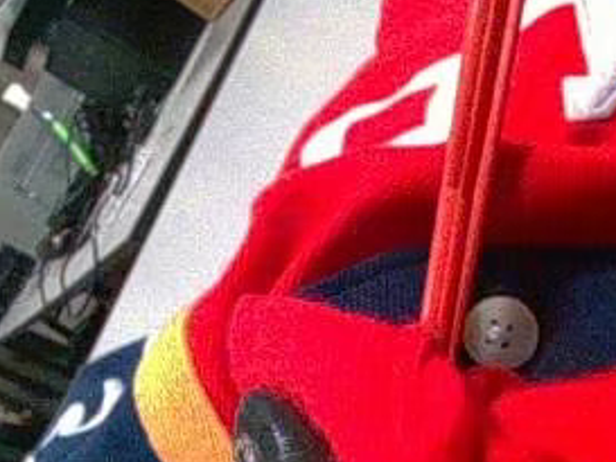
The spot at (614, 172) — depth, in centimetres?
Approximately 12.6 centimetres.

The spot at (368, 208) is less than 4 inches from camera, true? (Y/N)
N.

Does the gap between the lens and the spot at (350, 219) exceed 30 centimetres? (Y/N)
N.

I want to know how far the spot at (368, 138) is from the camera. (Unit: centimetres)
Approximately 18.7 centimetres.

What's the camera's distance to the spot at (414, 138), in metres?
Approximately 0.173 metres.

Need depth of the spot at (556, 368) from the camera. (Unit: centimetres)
Approximately 11.8 centimetres.

